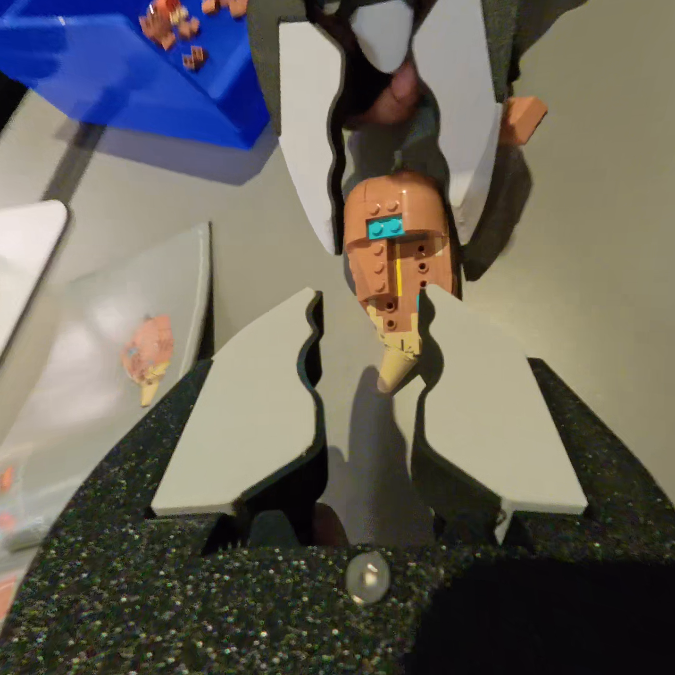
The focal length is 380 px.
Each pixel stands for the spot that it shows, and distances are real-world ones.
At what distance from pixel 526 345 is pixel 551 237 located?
0.06 m

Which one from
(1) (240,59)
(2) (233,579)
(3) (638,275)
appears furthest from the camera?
(1) (240,59)

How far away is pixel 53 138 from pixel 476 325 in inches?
19.94

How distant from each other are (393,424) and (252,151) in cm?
22.8

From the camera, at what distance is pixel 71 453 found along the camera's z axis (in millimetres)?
213

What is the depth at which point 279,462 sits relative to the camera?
0.07 m

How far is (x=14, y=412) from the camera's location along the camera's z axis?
28.4 cm

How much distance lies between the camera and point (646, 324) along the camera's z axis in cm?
14.4

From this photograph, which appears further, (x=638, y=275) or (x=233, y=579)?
(x=638, y=275)

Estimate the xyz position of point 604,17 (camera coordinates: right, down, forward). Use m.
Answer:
(0.159, -0.188, 0.199)

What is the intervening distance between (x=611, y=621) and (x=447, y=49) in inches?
6.52

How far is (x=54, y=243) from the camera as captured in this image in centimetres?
33.8

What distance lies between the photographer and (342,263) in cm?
21.6

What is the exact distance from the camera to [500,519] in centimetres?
6.2

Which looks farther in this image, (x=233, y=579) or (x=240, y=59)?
(x=240, y=59)

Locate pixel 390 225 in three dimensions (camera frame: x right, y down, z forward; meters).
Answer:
(0.023, -0.046, 0.152)

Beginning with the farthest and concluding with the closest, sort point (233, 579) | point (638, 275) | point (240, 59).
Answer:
point (240, 59) > point (638, 275) > point (233, 579)

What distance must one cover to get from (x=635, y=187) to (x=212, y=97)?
23.8 cm

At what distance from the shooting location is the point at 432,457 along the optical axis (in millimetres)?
70

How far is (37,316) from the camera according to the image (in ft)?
1.04

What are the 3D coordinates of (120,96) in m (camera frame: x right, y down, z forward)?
(-0.161, -0.183, 0.296)
